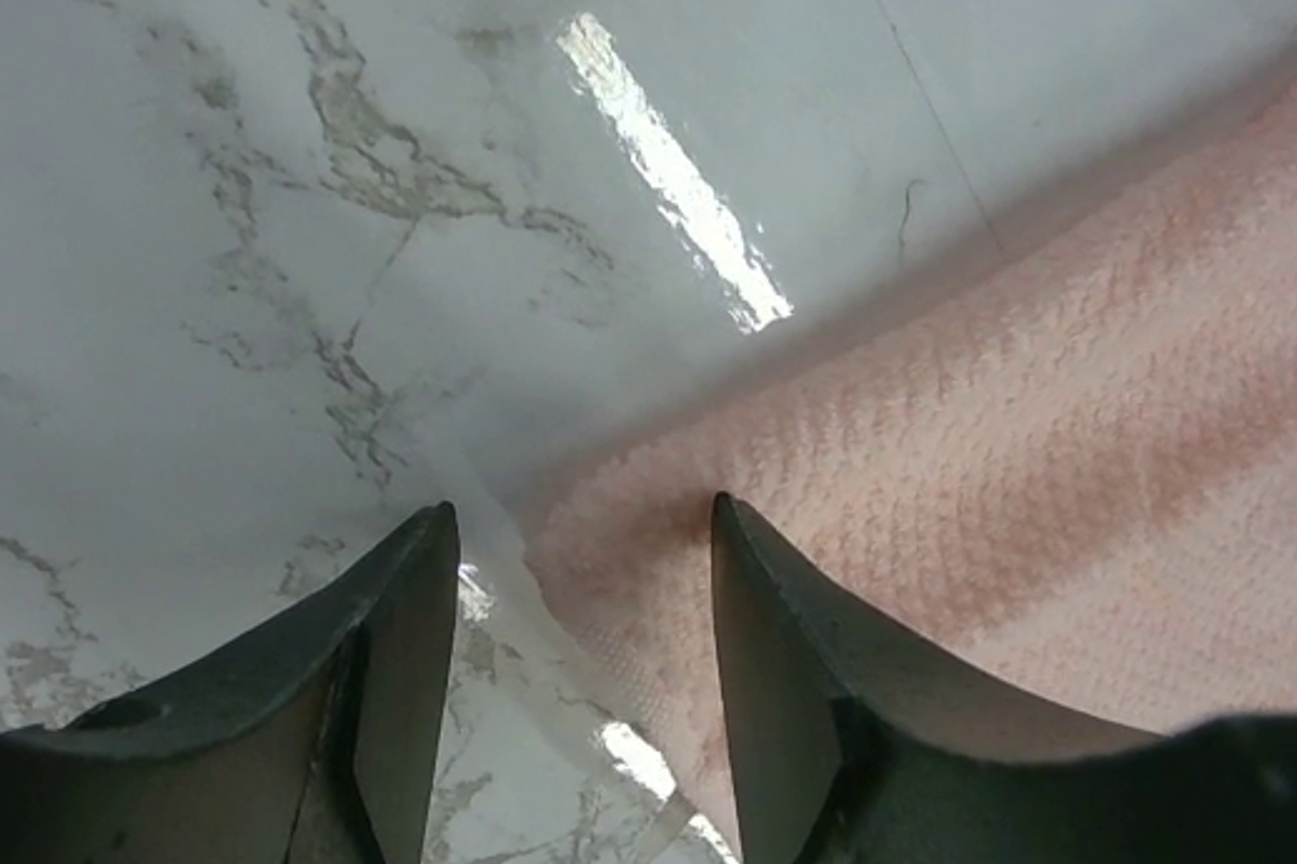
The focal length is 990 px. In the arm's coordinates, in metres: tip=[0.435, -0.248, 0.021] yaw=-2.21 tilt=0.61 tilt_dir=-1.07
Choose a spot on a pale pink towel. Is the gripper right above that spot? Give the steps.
Pale pink towel: at (1095, 477)
Spot straight below the gripper: (568, 501)
Gap right in the image ≈ 0.098 m
Gap up in the image ≈ -0.006 m (measured in the arm's xy plane; from this camera angle, the point appears above the landing spot)
Image right, in the arm's axes = (cos(yaw), sin(yaw)) = (cos(-2.21), sin(-2.21)) = (-0.597, -0.803)
Image up, in the arm's axes = (-sin(yaw), cos(yaw)) = (0.803, -0.597)
Move = gap right × image right + gap up × image up = 0.098 × (-0.597, -0.803) + (-0.006) × (0.803, -0.597) = (-0.063, -0.075) m
New position = tip + move = (0.435, -0.248) + (-0.063, -0.075) = (0.372, -0.323) m
Length of the move = √((-0.063)² + (-0.075)²) = 0.098 m
Lined up (within 0.02 m)? 0.098 ≥ 0.02, so no
